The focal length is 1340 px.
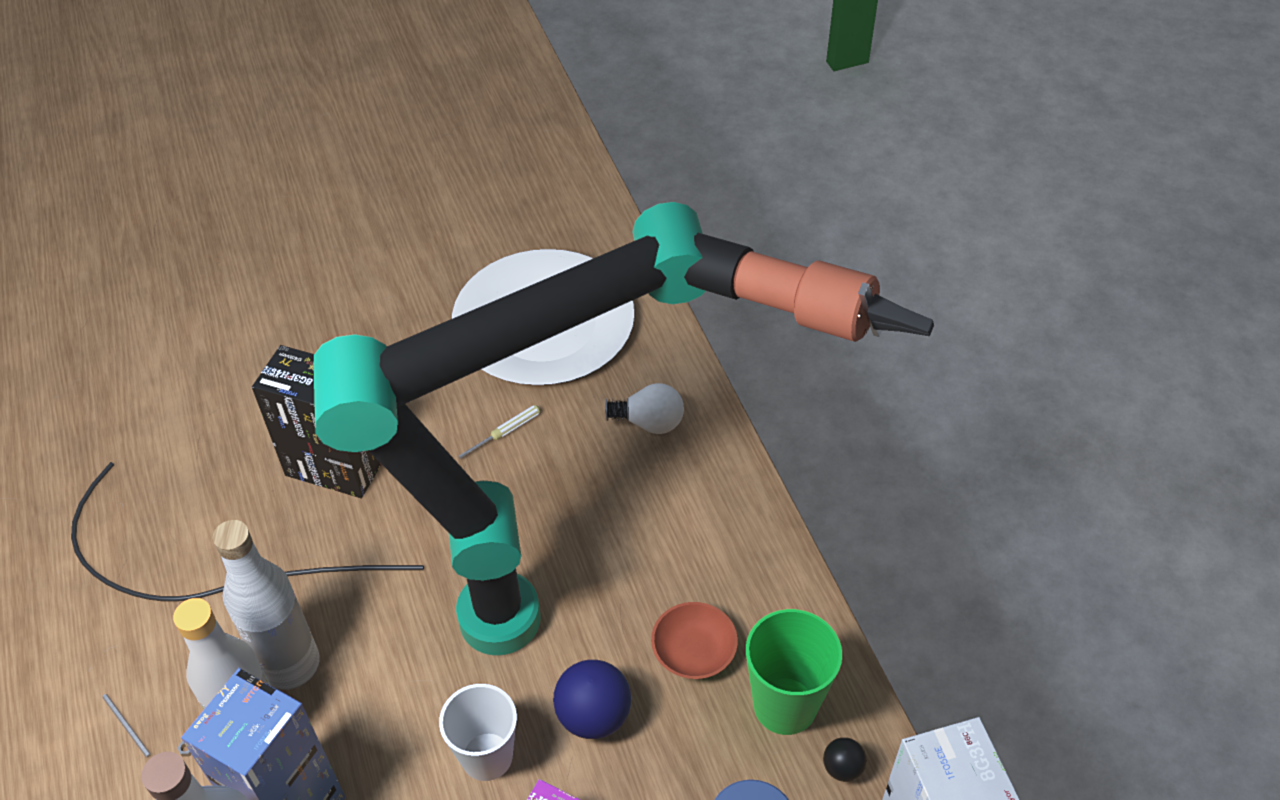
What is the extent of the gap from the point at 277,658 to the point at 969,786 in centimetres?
63.7

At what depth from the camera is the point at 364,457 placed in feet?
4.681

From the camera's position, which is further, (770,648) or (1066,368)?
(1066,368)

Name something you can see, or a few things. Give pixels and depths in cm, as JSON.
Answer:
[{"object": "cup", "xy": [480, 730], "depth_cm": 126.8}, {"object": "bulb", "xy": [649, 408], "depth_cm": 146.0}]

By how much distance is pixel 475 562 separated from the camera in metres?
1.201

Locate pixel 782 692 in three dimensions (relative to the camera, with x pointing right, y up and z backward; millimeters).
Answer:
(125, -258, -1181)

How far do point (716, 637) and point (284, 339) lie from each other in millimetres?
641

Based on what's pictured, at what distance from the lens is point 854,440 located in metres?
2.600

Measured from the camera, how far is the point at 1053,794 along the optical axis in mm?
2153

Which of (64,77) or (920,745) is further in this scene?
(64,77)

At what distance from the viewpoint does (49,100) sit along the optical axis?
1878mm

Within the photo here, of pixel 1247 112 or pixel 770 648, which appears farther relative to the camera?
pixel 1247 112

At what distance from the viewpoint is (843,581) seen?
240.4cm

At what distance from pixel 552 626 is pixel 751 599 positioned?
20.4 cm

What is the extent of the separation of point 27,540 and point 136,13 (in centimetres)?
93.6

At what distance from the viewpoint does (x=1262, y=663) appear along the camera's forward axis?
7.521 ft

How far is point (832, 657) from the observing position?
1225mm

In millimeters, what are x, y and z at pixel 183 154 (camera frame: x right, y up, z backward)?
(-614, 330, -1803)
